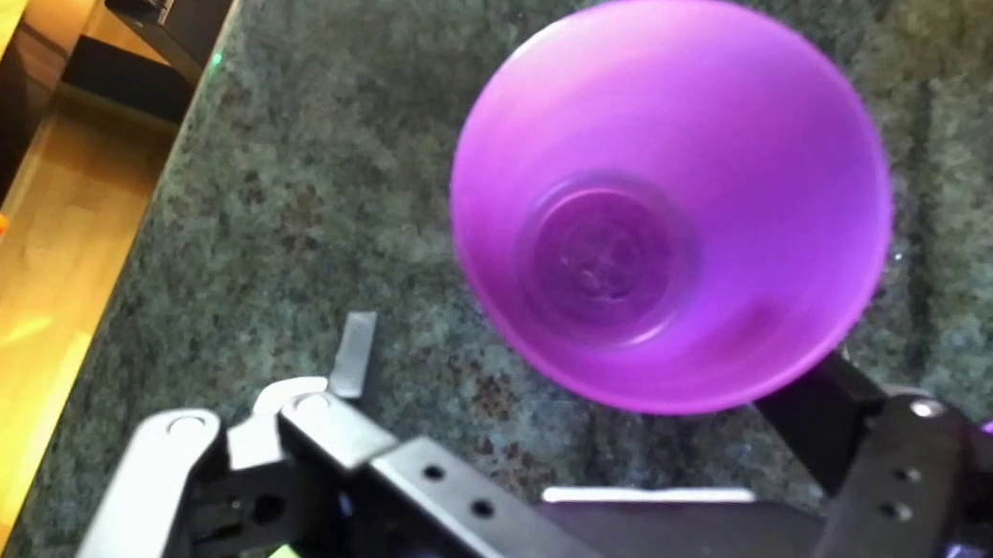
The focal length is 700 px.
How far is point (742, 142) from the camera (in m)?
0.15
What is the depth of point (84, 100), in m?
1.25
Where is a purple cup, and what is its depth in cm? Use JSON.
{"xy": [751, 238], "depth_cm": 15.9}
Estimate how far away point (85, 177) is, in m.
1.24
